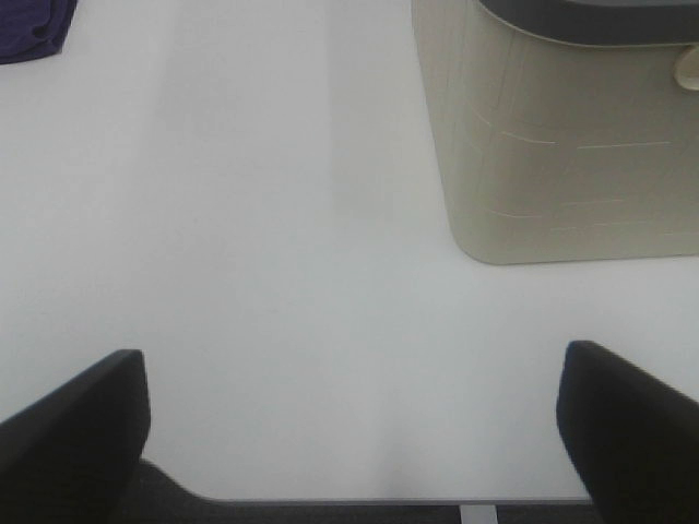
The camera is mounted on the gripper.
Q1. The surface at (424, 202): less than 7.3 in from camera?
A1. no

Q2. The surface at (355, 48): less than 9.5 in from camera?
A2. no

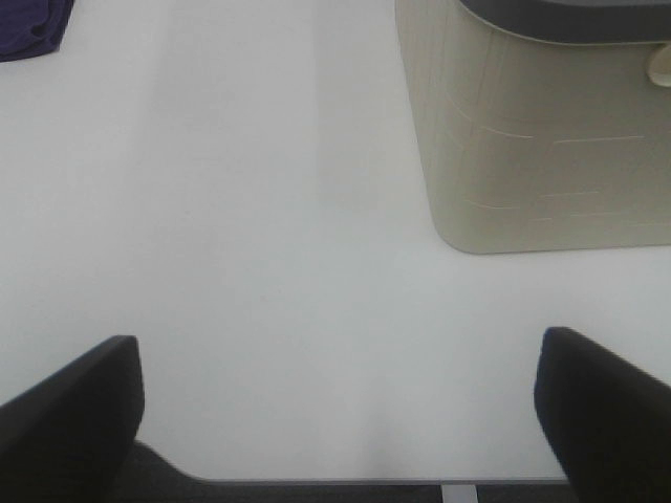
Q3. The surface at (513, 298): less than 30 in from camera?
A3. yes

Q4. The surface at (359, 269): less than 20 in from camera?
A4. yes

